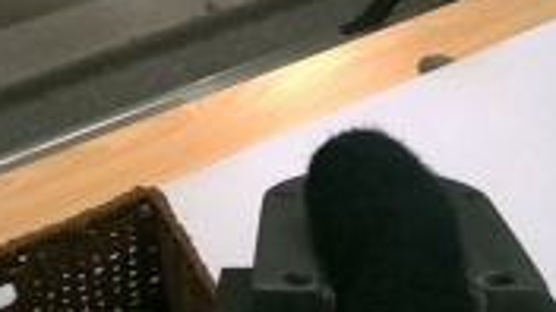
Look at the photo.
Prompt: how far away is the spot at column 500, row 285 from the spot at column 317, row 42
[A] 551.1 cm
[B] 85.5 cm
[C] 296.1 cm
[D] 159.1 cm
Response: D

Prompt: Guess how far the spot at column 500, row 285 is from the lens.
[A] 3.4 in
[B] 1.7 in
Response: A

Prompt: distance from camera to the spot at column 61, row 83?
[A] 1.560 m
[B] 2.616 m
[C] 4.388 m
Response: A

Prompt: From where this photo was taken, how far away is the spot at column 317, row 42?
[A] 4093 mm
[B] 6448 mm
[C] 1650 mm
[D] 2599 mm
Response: C

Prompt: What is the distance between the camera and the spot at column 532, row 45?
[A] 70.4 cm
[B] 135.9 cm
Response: A

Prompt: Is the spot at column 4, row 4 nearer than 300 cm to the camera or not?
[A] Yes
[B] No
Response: A

